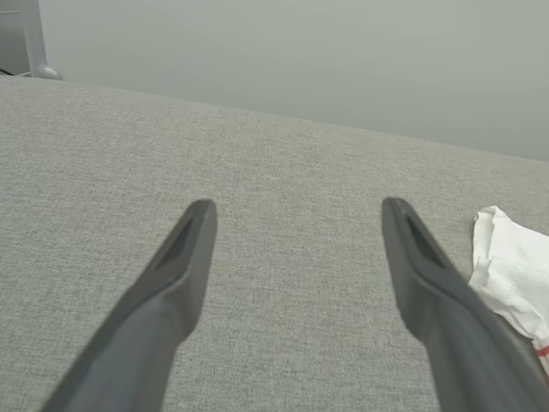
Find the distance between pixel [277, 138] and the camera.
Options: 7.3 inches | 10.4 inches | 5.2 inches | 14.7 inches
14.7 inches

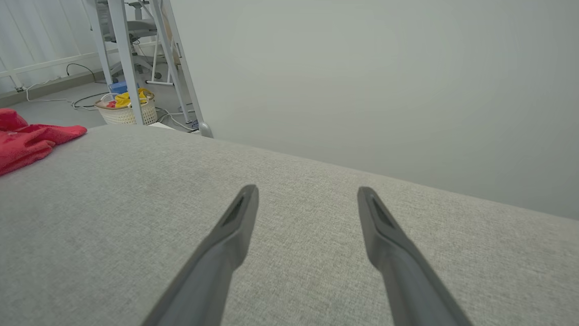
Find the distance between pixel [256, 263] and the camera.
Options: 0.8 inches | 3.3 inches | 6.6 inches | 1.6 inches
6.6 inches

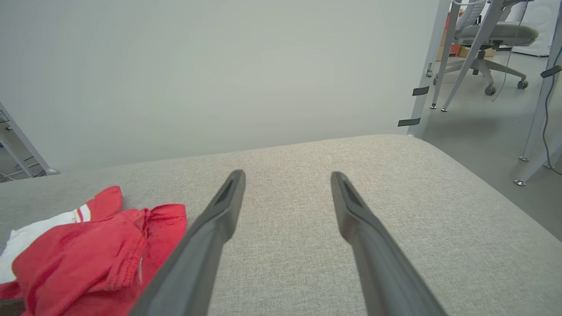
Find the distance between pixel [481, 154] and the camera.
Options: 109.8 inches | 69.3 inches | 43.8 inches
43.8 inches

